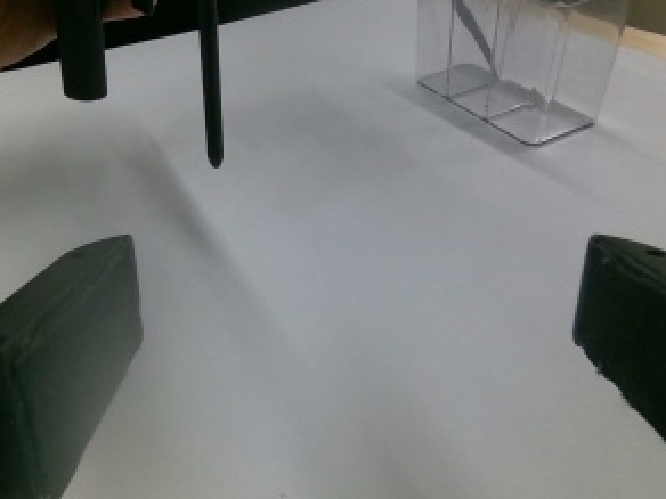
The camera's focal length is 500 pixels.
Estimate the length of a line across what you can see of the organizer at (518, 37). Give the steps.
Real span ≈ 13.0 cm
Edge pixels: (418, 48), (616, 48)
Span in the image = 616 - 418 = 198 px
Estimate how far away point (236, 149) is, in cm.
33.8
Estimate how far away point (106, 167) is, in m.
0.34
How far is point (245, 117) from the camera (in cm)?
37.2
